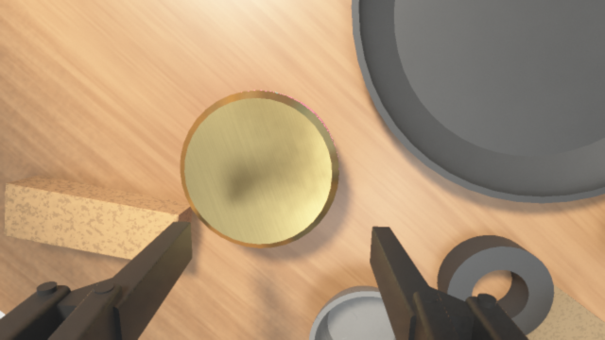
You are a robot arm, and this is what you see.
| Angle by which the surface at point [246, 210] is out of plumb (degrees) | 90 |
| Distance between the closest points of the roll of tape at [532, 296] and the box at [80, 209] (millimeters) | 160 |
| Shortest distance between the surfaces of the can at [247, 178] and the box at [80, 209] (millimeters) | 11 |
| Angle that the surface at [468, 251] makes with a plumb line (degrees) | 1 |
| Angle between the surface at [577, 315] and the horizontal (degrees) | 90 |
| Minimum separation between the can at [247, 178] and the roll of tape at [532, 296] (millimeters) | 83 |
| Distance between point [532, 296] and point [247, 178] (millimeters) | 176 |
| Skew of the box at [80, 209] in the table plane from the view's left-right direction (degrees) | 10 |
